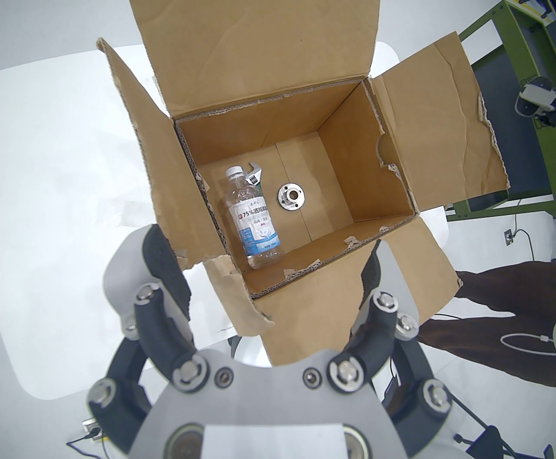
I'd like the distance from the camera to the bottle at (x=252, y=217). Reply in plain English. The distance from the camera to the bottle at (x=252, y=217) is 34.7 cm.
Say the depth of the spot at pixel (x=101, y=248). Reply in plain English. The depth at the spot at pixel (x=101, y=248) is 34.2 cm.
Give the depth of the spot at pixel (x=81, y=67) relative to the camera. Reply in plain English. In this image, the depth of the spot at pixel (x=81, y=67) is roughly 34.4 cm.
